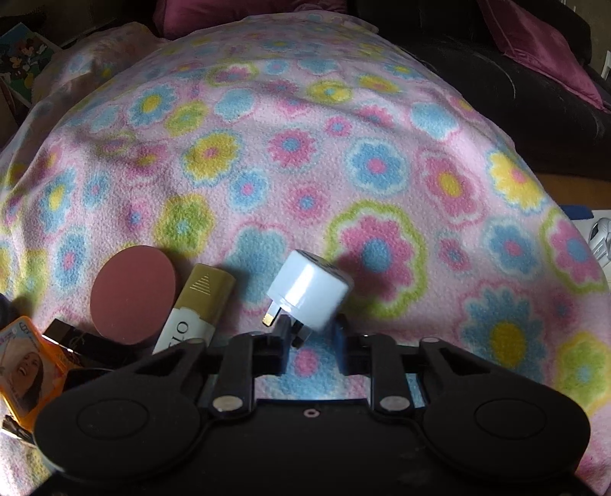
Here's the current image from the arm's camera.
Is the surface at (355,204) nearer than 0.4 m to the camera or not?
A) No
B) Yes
B)
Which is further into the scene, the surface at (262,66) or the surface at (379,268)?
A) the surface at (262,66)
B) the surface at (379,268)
A)
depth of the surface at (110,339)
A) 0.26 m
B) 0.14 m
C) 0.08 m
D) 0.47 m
B)
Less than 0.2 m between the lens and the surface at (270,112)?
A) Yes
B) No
B)
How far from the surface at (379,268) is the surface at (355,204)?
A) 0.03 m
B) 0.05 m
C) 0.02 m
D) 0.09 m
B)
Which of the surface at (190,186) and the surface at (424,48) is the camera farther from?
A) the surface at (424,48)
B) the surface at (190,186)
A)
